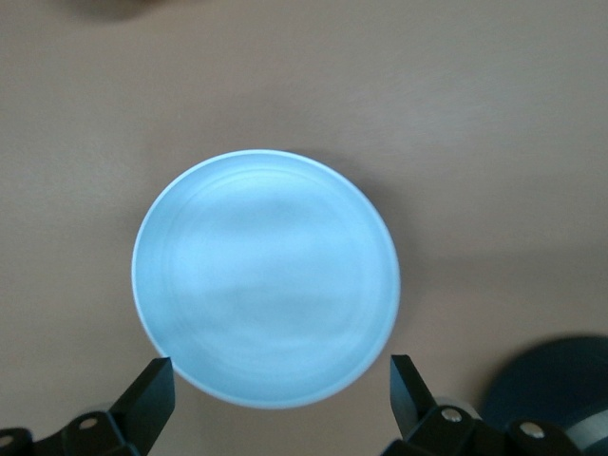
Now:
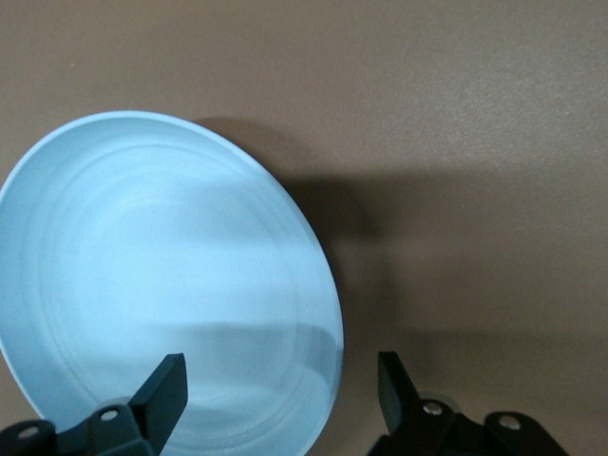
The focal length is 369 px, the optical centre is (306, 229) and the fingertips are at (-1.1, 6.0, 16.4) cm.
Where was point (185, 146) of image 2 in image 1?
[282, 169]
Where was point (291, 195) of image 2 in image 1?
[361, 190]
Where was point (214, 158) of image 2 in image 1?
[301, 174]
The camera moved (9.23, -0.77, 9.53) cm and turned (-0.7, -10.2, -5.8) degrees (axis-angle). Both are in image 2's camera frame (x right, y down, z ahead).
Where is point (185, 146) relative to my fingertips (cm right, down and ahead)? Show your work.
Same point in image 1: (282, 169)
Lens distortion: small
Corrected for the turn = (282, 169) rotated by (0.7, 10.2, 5.8) degrees = (354, 165)
Parallax in x = 354 - 185 = 169 px
Pixels from centre = 354 - 306 = 48 px
Depth = (focal length × move right - pixels from centre × move ahead) / parallax = (369 × 9.23 - 48 × 9.53) / 169 = (3405.87 - 457.44) / 169 = 2948.43 / 169 = 17.4 cm
Right of the camera = (x - centre x) × depth / focal length = (185 - 306) × 17.4 / 369 = -5.7 cm
Down from the camera = (y - centre y) × depth / focal length = (146 - 229) × 17.4 / 369 = -3.9 cm
Offset = (right, down, depth) - fingertips = (-5.7, -3.9, 17.4) - (-1.1, 6.0, 16.4) = (-4.6, -9.9, 1.0) cm
Between the fingers? no
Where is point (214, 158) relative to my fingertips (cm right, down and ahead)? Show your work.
Same point in image 1: (301, 174)
Lens distortion: small
Corrected for the turn = (301, 174) rotated by (0.7, 10.2, 5.8) degrees = (373, 172)
Parallax in x = 373 - 214 = 159 px
Pixels from centre = 373 - 306 = 67 px
Depth = (focal length × move right - pixels from centre × move ahead) / parallax = (369 × 9.23 - 67 × 9.53) / 159 = (3405.87 - 638.51) / 159 = 2767.36 / 159 = 17.4 cm
Right of the camera = (x - centre x) × depth / focal length = (214 - 306) × 17.4 / 369 = -4.3 cm
Down from the camera = (y - centre y) × depth / focal length = (158 - 229) × 17.4 / 369 = -3.3 cm
Offset = (right, down, depth) - fingertips = (-4.3, -3.3, 17.4) - (-1.1, 6.0, 16.4) = (-3.2, -9.3, 1.0) cm
Between the fingers? no
